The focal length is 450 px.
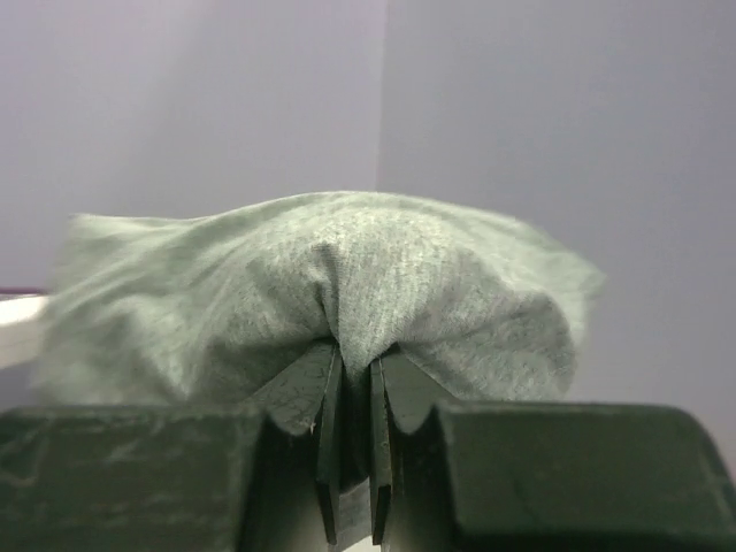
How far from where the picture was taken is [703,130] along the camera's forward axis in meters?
0.490

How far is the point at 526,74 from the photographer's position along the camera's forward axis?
641 mm

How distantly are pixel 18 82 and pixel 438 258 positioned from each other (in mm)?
714

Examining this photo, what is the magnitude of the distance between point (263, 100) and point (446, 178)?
0.346 m

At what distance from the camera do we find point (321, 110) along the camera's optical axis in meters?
0.842

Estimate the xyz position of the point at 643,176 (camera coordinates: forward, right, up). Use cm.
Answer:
(55.0, 34.1, 12.0)

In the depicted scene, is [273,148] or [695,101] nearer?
[695,101]

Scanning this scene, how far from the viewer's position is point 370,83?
876 millimetres

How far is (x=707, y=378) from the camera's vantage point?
543 mm

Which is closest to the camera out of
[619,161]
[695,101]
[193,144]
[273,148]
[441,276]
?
[441,276]

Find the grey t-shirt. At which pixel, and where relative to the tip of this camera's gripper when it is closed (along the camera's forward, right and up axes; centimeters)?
[322, 288], offset (-3.6, -0.8, 1.5)

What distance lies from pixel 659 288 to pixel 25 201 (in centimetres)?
87.7

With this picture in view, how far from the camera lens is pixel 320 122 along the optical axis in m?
0.852

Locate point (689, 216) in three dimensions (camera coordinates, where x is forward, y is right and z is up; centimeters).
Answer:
(51.9, 37.6, 6.7)

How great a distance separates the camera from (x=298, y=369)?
0.325ft

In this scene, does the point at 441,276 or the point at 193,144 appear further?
the point at 193,144

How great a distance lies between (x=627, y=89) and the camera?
541 millimetres

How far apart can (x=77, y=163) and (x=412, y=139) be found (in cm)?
55.8
